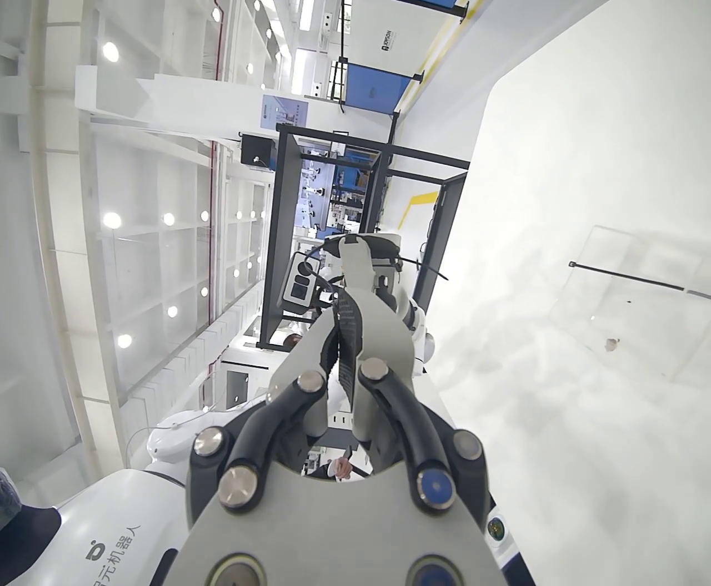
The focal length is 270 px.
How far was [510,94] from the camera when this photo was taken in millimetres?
439

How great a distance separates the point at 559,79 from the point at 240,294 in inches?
233.85

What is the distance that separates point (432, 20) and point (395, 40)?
0.471 metres

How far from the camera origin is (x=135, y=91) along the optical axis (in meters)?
2.425

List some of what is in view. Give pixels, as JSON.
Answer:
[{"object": "clear sheet", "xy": [639, 326]}]

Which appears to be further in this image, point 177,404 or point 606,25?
point 177,404

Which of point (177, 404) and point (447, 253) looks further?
point (177, 404)

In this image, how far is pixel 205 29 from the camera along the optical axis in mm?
3613

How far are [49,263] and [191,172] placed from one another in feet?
7.556

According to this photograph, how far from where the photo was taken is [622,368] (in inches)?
8.33

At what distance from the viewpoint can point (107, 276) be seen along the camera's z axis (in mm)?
2839

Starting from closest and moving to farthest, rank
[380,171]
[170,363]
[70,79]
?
1. [380,171]
2. [70,79]
3. [170,363]

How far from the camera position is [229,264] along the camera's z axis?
206.06 inches

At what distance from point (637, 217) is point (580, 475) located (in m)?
0.237

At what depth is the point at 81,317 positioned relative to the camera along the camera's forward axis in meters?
2.453

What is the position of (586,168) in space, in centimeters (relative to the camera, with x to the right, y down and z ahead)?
(25.8, -13.1, 27.2)

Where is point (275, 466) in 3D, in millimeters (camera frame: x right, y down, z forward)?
(-18, 42, 64)

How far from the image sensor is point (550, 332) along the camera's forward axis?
29.6 centimetres
